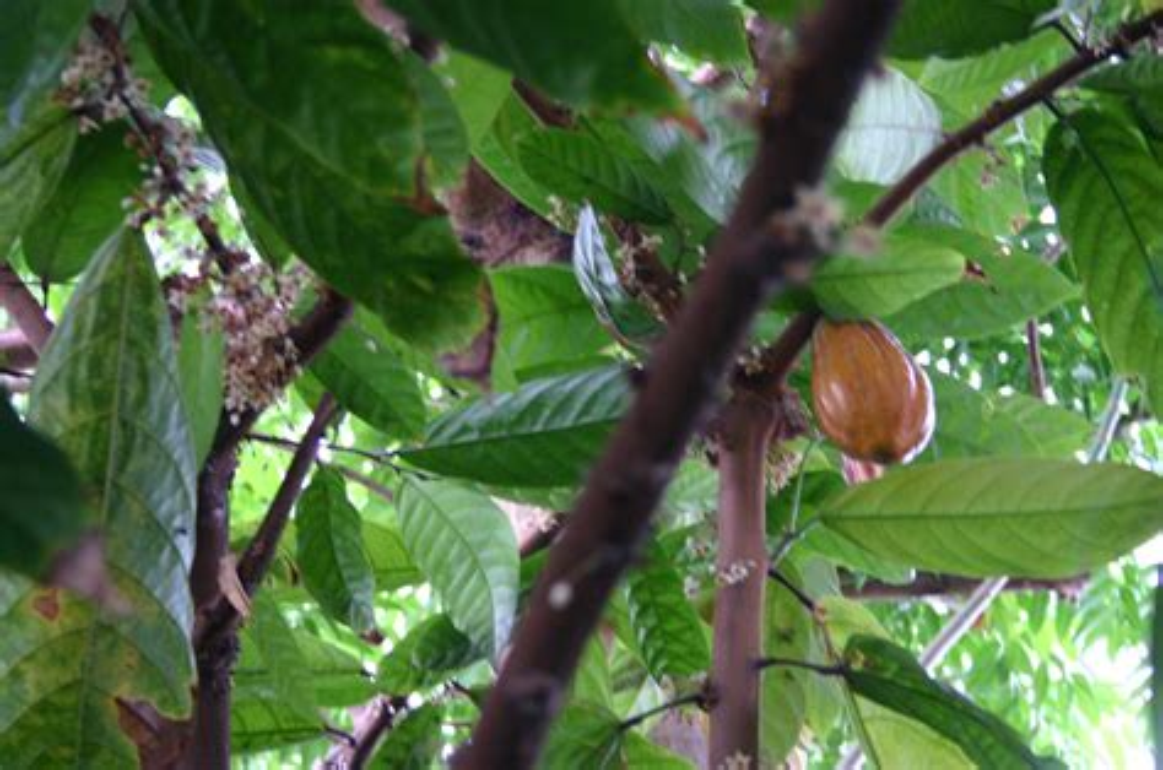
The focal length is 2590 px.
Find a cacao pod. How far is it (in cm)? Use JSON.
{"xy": [869, 393], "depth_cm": 209.2}
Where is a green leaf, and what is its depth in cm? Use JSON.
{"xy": [528, 432], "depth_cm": 216.6}
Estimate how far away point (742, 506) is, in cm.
209.7
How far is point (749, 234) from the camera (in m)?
1.153
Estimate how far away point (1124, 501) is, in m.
2.020
